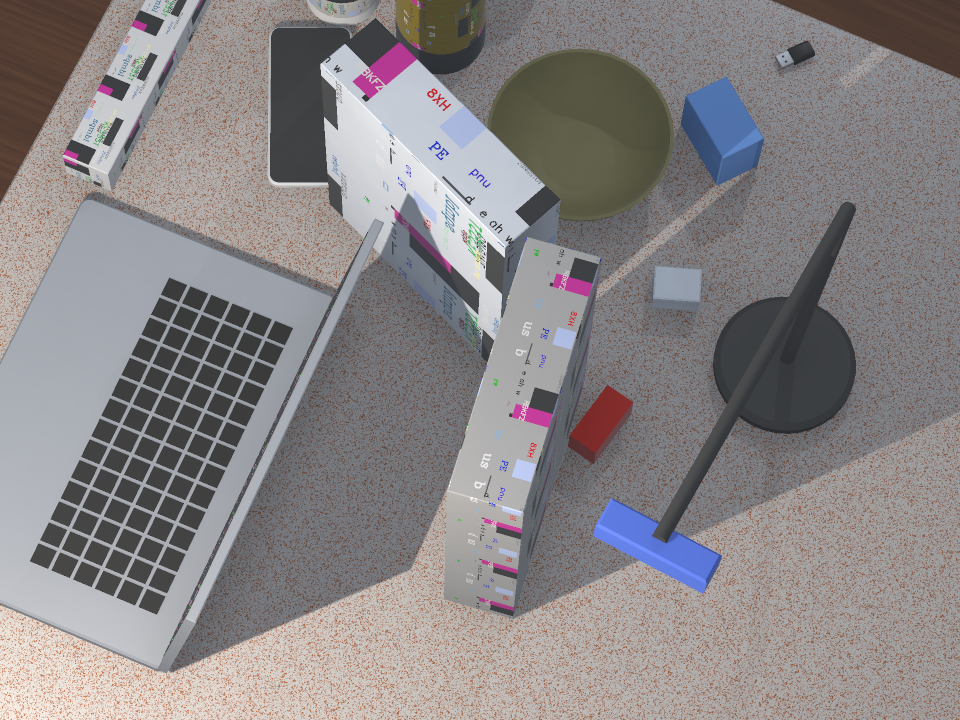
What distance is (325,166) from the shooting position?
274.1 cm

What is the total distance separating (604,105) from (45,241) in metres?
0.479

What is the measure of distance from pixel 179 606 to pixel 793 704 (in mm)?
491

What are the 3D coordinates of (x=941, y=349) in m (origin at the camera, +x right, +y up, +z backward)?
(0.379, 0.009, -2.704)

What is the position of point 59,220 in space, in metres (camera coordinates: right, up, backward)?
(-0.348, 0.116, -2.729)

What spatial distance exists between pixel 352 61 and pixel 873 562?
58.7cm

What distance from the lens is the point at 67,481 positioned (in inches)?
103.92

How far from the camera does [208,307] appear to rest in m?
2.691

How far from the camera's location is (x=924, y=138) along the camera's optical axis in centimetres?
276.8

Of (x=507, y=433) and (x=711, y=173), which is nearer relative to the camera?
(x=507, y=433)

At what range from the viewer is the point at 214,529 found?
2628 mm

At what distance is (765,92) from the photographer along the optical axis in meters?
2.780

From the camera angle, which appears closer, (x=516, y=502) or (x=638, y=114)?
(x=516, y=502)

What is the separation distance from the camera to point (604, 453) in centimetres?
266.8

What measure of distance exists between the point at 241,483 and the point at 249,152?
294 millimetres

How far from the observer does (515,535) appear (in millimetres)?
2407

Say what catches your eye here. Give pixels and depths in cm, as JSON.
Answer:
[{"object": "phone", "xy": [299, 104], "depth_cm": 275.9}, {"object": "box", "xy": [519, 427], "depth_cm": 237.3}]
